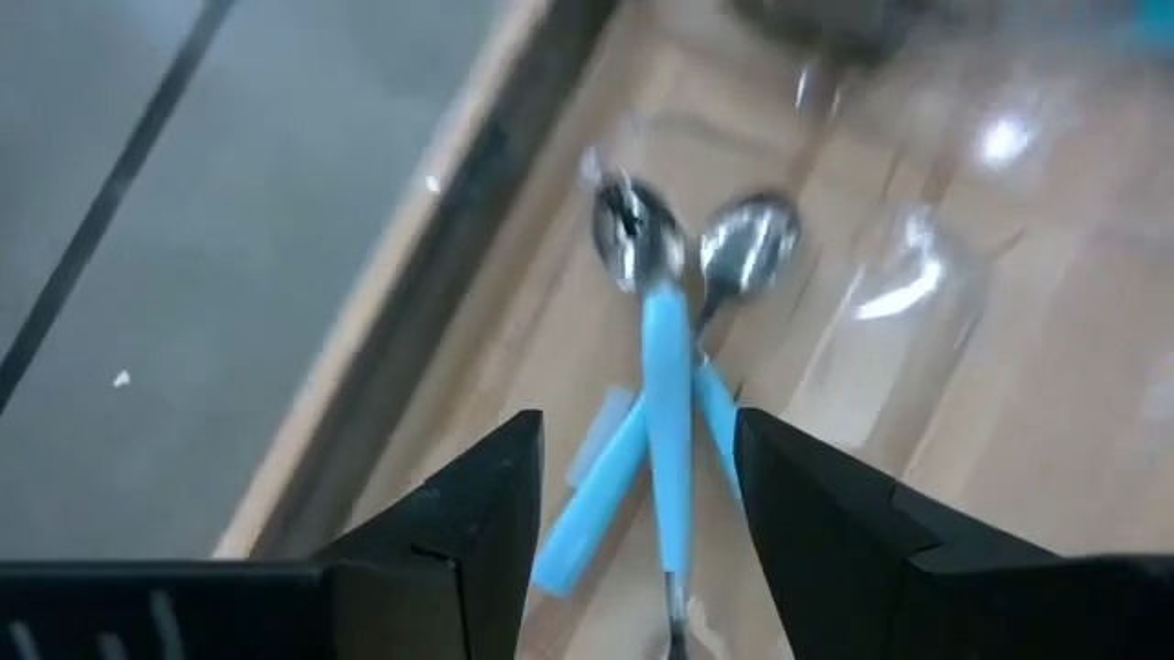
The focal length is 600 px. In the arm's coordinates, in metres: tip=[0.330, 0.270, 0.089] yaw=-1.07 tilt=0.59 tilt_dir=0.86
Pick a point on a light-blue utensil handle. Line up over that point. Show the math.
Light-blue utensil handle: at (666, 338)
Spot straight below the gripper: (683, 444)
Error right in the image ≈ -0.004 m
Error up in the image ≈ 0.033 m
Image right, in the arm's axes = (cos(yaw), sin(yaw)) = (cos(-1.07), sin(-1.07)) = (0.480, -0.877)
Image up, in the arm's axes = (-sin(yaw), cos(yaw)) = (0.877, 0.480)
Move = error right × image right + error up × image up = -0.004 × (0.480, -0.877) + 0.033 × (0.877, 0.480) = (0.027, 0.019) m
Goal = tip + move = (0.330, 0.270) + (0.027, 0.019) = (0.357, 0.289) m
Distance to move = √(0.027² + 0.019²) = 0.033 m
Lined up already (within 0.02 m)? 0.033 ≥ 0.02, so no
